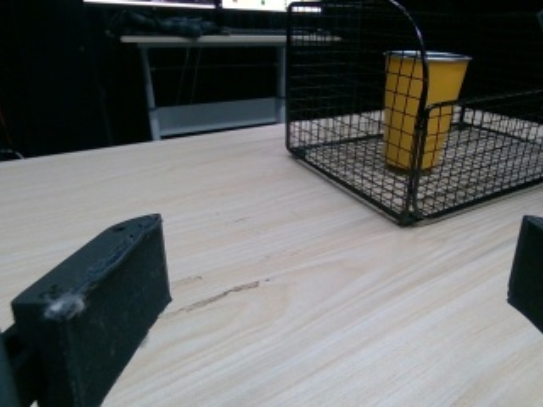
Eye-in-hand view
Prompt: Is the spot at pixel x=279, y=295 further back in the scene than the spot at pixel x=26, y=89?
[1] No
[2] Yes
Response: 1

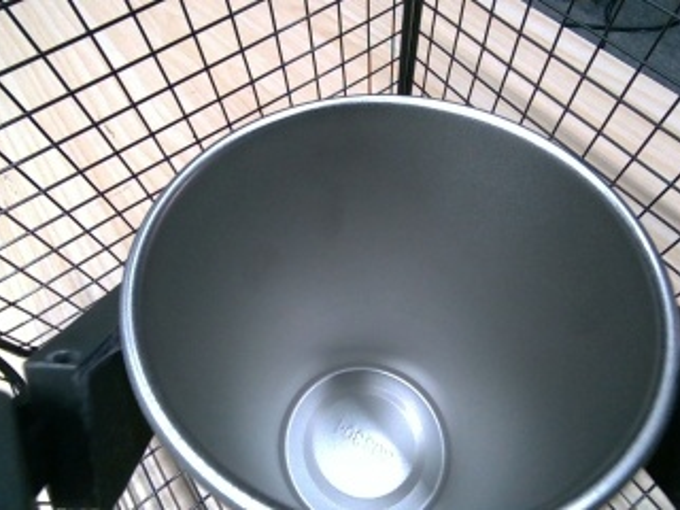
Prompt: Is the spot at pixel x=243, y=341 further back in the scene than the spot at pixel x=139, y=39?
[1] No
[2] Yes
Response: 1

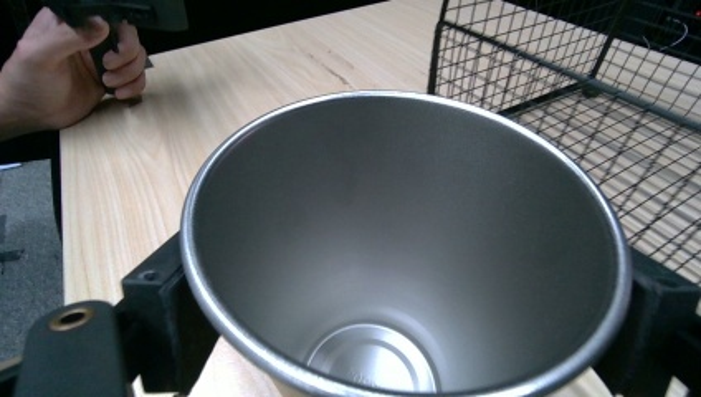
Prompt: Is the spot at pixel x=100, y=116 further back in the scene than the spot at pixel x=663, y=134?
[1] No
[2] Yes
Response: 2

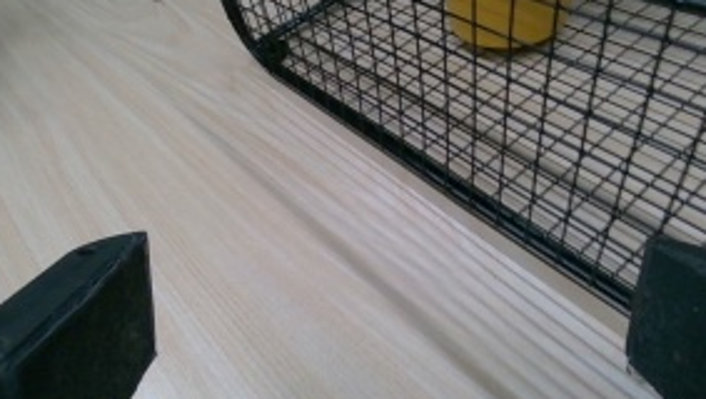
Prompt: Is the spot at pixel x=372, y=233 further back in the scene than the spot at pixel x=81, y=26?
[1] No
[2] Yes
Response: 1

